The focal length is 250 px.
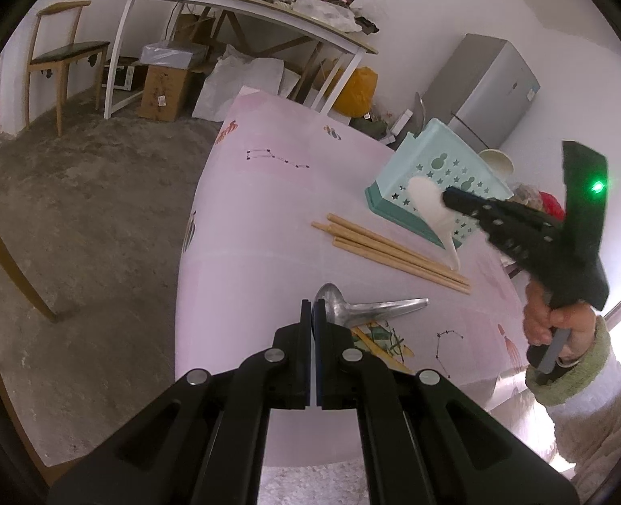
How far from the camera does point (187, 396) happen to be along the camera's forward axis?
56 mm

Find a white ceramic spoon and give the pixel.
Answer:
[431, 210]

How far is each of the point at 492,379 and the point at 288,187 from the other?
33.8cm

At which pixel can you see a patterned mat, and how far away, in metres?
[381, 341], 0.179 metres

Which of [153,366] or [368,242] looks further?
[153,366]

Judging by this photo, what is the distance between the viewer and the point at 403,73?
5.517 ft

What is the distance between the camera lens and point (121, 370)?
0.40 m

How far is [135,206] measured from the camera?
0.67 m

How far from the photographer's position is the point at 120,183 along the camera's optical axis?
683mm

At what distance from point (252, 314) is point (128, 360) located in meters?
0.52

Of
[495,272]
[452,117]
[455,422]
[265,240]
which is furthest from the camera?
[452,117]

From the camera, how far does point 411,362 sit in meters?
0.18

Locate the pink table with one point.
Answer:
(272, 216)

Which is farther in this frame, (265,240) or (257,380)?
(265,240)

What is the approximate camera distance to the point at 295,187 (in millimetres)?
258

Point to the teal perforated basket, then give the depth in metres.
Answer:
(441, 179), 0.265 metres

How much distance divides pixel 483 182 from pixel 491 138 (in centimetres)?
199.3

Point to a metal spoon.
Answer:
(352, 306)

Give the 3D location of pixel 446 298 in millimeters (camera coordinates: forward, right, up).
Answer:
(265, 165, -57)

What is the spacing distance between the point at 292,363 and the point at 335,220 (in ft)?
0.61

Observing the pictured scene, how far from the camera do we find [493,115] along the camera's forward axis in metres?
1.34

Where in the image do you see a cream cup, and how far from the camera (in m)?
(497, 161), 0.236 m

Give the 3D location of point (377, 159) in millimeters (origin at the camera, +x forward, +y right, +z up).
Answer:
(470, 139, 191)
